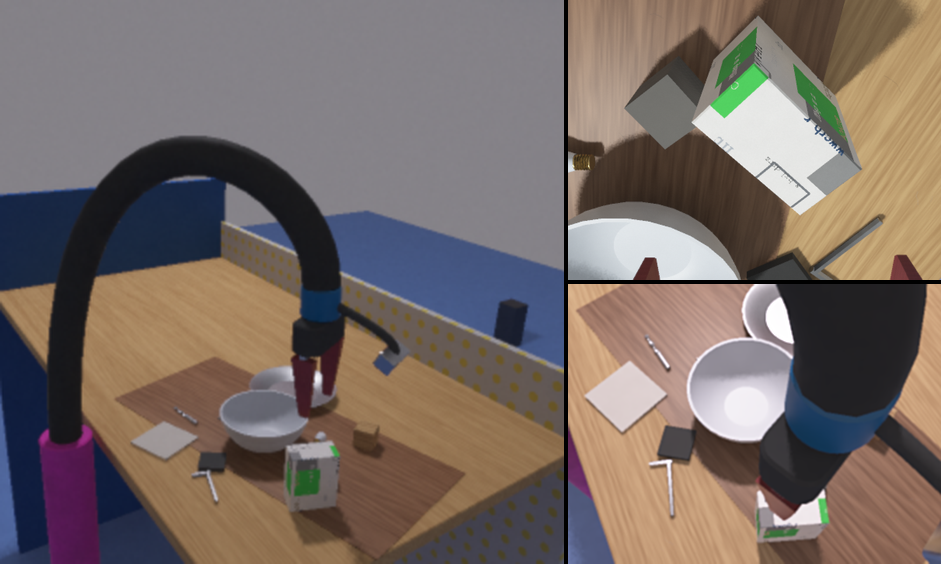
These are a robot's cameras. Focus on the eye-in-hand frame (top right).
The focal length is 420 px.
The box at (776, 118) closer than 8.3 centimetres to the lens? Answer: No.
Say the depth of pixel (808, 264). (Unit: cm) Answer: 37.2
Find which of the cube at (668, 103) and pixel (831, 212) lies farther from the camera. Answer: pixel (831, 212)
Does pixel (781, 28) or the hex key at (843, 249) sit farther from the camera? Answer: hex key at (843, 249)
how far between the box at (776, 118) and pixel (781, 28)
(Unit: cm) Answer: 9.7
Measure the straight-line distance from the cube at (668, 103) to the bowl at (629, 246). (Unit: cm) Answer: 15.9
